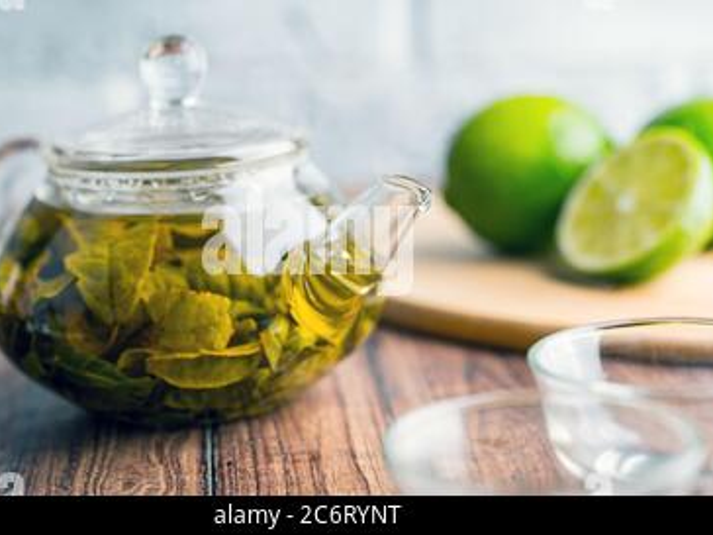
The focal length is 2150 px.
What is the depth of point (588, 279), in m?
0.72
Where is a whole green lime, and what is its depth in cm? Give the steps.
Location: (522, 167)
Endpoints: (471, 226), (574, 106)
Span in pixels = sqrt((574 - 471)^2 + (226 - 106)^2) = 158 px
Physical span ≈ 5.5 cm
Depth = focal length * physical span / span in pixels = 2150 * 5.5 / 158 = 74.8 cm
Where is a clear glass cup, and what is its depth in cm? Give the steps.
Location: (541, 445)
Endpoints: (384, 445), (702, 449)
Span in pixels = sqrt((702 - 384)^2 + (449 - 445)^2) = 318 px
Physical span ≈ 7.5 cm
Depth = focal length * physical span / span in pixels = 2150 * 7.5 / 318 = 50.7 cm
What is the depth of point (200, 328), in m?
0.56
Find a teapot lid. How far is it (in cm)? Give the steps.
Location: (175, 126)
Endpoints: (47, 147), (296, 132)
Span in pixels = sqrt((296 - 47)^2 + (147 - 132)^2) = 249 px
Physical span ≈ 6.7 cm
Depth = focal length * physical span / span in pixels = 2150 * 6.7 / 249 = 57.9 cm
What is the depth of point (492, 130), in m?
0.75
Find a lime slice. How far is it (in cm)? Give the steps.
Location: (641, 208)
Endpoints: (569, 265), (708, 157)
Span in pixels = sqrt((708 - 569)^2 + (265 - 157)^2) = 176 px
Physical span ≈ 5.8 cm
Depth = focal length * physical span / span in pixels = 2150 * 5.8 / 176 = 70.9 cm
